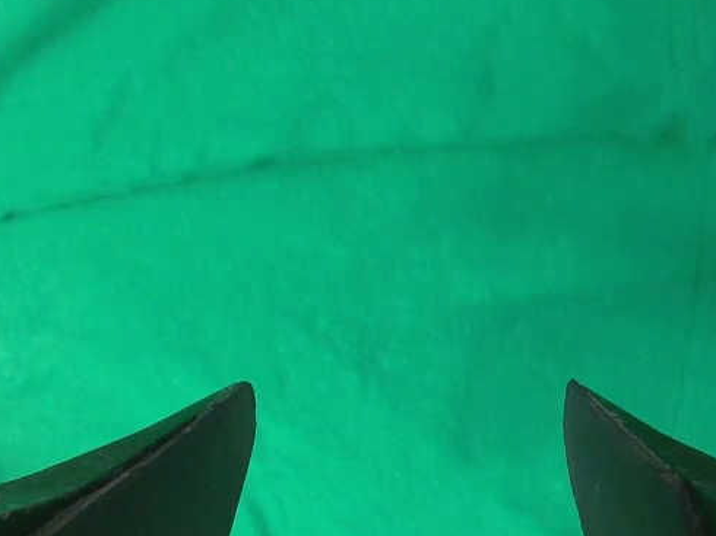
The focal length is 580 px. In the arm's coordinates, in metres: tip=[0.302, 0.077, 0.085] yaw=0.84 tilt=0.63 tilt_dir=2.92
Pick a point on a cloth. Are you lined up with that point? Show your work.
Cloth: at (404, 205)
Where the gripper would land if lowered vertically: (479, 315)
Offset right in the picture: about -0.028 m
Offset up in the picture: about 0.039 m
Picture right, in the arm's axes = (cos(yaw), sin(yaw)) = (cos(0.84), sin(0.84)) = (0.667, 0.745)
Picture up, in the arm's axes = (-sin(yaw), cos(yaw)) = (-0.745, 0.667)
Move = offset right * picture right + offset up * picture up = -0.028 * (0.667, 0.745) + 0.039 * (-0.745, 0.667) = (-0.048, 0.005) m
New position = tip + move = (0.302, 0.077) + (-0.048, 0.005) = (0.254, 0.082) m
Distance to move = sqrt((-0.048)^2 + 0.005^2) = 0.048 m
Lined up (within 0.02 m)? 0.048 >= 0.02, so no
